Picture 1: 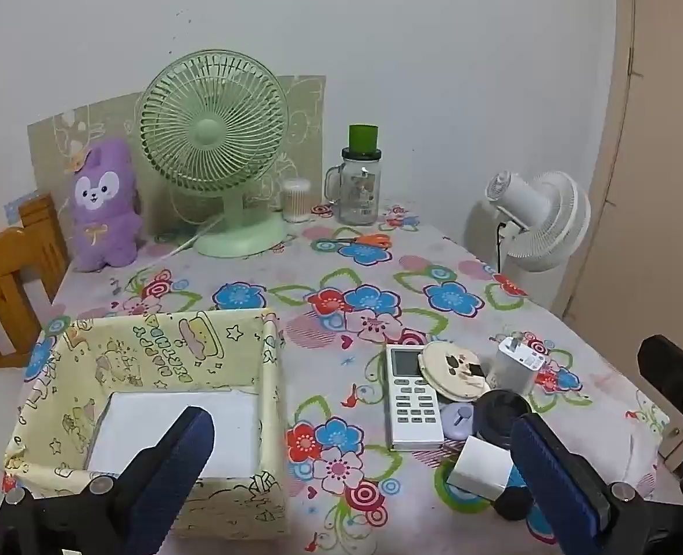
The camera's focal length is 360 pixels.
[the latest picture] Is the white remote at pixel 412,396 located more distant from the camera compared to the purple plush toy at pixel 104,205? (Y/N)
N

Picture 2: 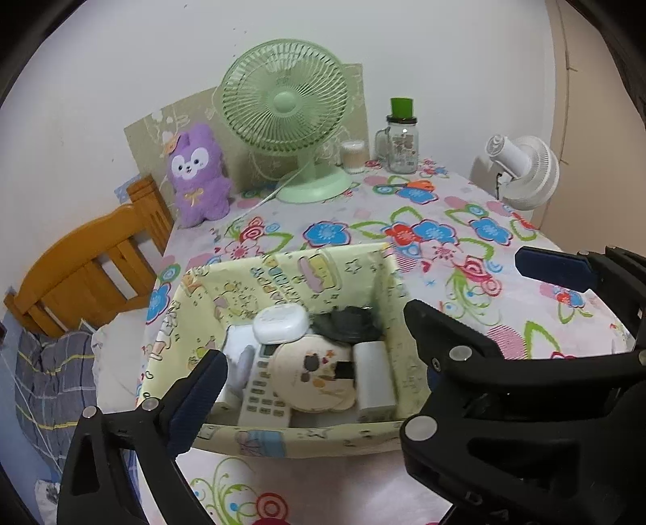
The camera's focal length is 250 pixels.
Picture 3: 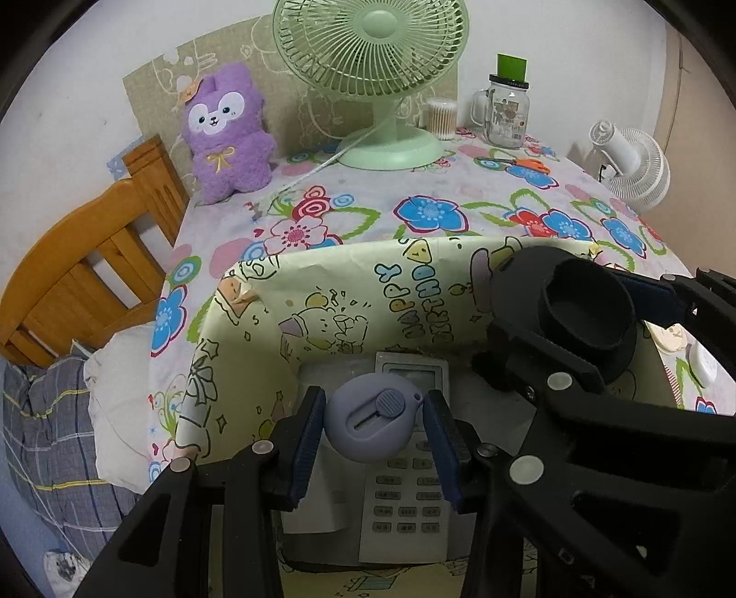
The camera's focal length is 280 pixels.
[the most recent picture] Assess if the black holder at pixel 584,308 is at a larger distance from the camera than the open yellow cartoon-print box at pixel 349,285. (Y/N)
N

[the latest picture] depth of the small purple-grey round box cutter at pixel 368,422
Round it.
11 centimetres

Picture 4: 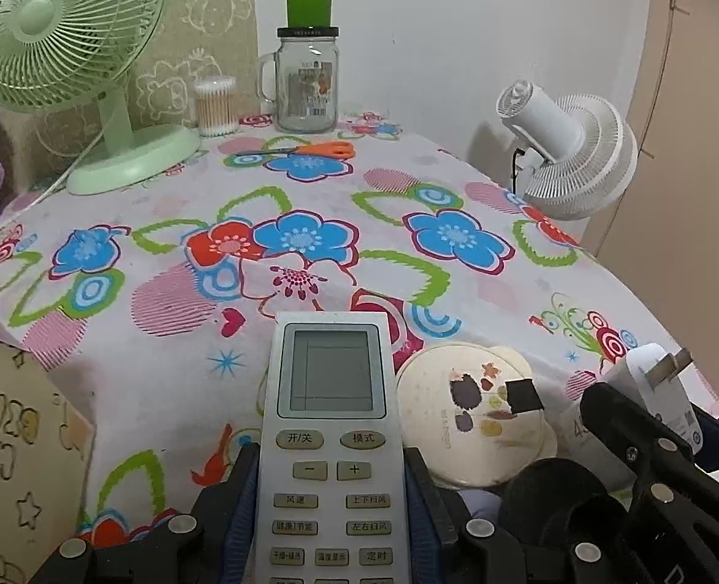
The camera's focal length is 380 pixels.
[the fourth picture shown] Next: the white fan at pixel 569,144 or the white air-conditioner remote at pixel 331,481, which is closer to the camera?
the white air-conditioner remote

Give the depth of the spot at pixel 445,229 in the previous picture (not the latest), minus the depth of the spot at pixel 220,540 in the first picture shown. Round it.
7 centimetres

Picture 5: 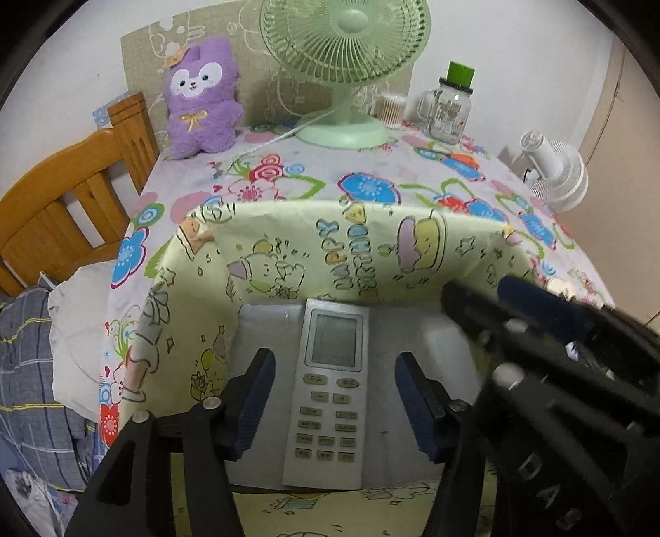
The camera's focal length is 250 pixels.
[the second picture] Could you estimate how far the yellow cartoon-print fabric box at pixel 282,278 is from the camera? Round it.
22 centimetres

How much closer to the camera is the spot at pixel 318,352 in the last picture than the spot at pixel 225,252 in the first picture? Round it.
41 centimetres

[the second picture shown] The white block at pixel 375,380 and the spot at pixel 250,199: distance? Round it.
49 centimetres

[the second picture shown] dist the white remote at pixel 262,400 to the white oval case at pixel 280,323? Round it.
7 centimetres

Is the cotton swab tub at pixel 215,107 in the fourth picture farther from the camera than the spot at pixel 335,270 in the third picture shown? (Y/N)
Y

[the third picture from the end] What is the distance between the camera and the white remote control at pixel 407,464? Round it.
13 centimetres

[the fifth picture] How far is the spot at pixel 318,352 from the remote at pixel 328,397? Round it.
3 centimetres

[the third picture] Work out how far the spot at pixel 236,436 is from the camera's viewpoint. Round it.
10 centimetres

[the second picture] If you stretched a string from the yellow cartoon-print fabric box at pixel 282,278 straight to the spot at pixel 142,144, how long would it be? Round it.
54 centimetres

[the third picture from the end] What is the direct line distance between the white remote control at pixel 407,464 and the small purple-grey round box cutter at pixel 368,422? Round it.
4 centimetres

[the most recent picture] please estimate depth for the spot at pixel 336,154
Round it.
35 centimetres

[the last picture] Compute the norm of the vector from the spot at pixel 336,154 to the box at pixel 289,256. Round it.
28 centimetres

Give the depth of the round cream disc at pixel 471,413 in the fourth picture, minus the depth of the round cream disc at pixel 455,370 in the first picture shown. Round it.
-18 centimetres

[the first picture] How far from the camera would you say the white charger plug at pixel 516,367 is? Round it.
29 centimetres

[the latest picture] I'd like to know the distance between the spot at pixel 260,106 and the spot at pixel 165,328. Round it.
49 centimetres

